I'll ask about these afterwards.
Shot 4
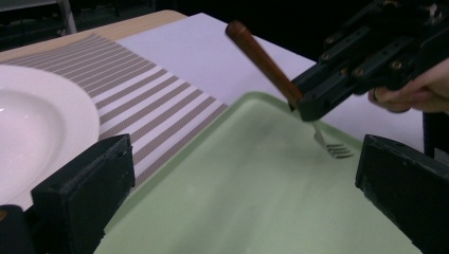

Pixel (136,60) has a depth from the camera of 0.359 metres.
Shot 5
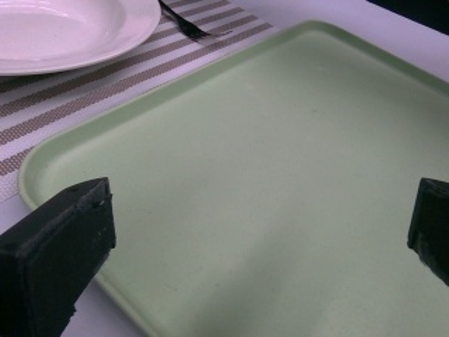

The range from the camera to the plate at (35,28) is 0.261 metres.
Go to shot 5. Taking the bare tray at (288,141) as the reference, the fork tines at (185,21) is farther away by 0.095 metres.
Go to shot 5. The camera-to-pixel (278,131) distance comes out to 0.240 metres.
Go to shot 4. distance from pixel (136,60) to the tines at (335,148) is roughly 0.318 metres
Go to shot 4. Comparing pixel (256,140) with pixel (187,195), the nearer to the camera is pixel (187,195).
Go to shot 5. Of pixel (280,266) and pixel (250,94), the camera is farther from pixel (250,94).
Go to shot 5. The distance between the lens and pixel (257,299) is 0.152 metres.
